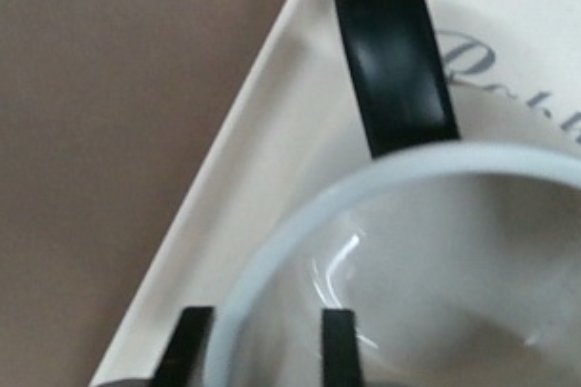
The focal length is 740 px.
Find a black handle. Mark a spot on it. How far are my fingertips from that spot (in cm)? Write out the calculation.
Where the fingertips would meet: at (264, 376), depth ≈ 16.4 cm
Black handle: at (393, 50), depth ≈ 12.3 cm
Ahead = object depth − fingertip depth = 12.3 − 16.4 = -4.1 cm
Right of the fingertips ≈ 2.4 cm
Down from the fingertips ≈ -7.0 cm
Straight-line distance = √(ahead² + right² + down²) = √((-4.1)² + 2.4² + (-7.0)²) = 8.5 cm
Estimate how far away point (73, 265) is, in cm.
21.9
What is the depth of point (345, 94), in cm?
19.7
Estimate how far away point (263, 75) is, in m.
0.195
